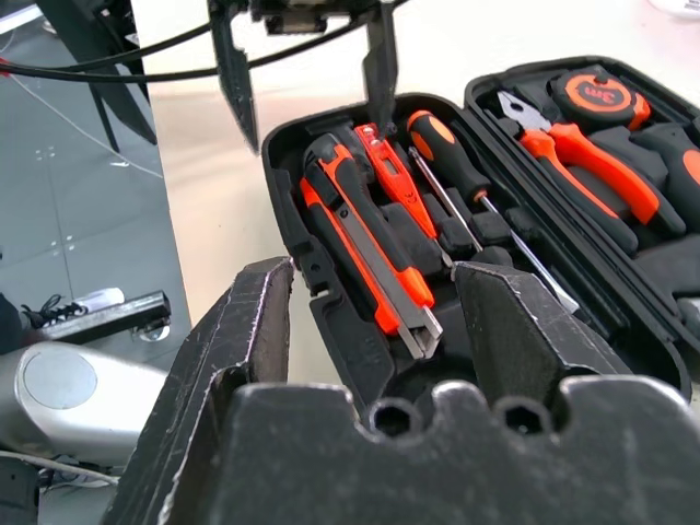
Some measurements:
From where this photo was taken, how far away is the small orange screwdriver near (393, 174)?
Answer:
26.6 centimetres.
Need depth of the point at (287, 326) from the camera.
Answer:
10.1 centimetres.
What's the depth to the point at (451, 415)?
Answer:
6.2 centimetres.
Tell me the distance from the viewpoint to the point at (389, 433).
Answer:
6.6 centimetres.
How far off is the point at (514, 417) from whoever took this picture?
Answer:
6.7 centimetres.
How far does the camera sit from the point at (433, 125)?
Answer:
28.4 centimetres.
